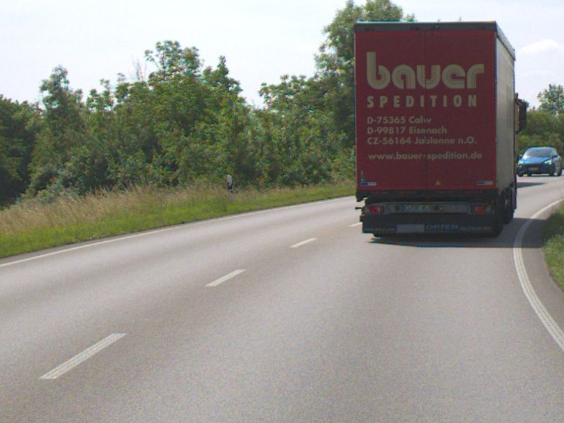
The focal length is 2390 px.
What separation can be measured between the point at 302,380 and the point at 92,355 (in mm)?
2662

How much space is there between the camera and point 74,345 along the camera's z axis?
19.3 metres

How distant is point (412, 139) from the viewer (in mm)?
41996

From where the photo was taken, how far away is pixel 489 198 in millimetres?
42079

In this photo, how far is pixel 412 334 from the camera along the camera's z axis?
20.4m

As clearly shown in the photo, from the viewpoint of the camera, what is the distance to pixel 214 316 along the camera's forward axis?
23040mm

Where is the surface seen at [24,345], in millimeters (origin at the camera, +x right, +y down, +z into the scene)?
(-2065, 1075, 19274)

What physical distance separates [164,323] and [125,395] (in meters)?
6.52

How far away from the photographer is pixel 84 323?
22.0m

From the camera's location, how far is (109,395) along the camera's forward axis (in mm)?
15298

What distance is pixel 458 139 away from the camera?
1650 inches

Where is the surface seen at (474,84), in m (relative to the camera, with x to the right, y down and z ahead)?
(3.37, -2.21, 41.83)

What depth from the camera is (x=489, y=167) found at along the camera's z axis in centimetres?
4188

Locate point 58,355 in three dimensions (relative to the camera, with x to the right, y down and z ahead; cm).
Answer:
(-172, 110, 1847)

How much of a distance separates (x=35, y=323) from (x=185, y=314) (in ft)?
5.96
